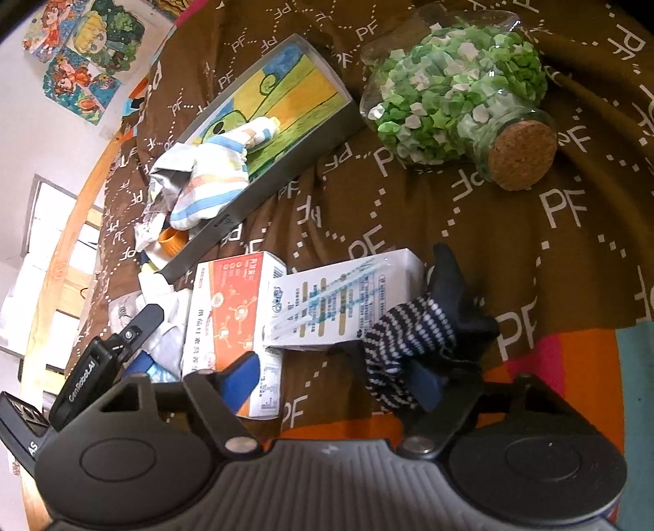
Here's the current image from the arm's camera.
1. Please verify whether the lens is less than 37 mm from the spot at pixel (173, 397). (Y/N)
N
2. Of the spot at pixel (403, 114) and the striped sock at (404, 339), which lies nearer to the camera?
The striped sock at (404, 339)
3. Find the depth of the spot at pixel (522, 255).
135 mm
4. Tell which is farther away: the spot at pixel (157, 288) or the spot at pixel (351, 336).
The spot at pixel (157, 288)
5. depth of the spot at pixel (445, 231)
178 mm
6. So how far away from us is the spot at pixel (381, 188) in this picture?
216 mm
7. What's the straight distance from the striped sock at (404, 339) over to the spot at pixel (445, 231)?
95 mm
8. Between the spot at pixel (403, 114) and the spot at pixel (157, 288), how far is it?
292 mm
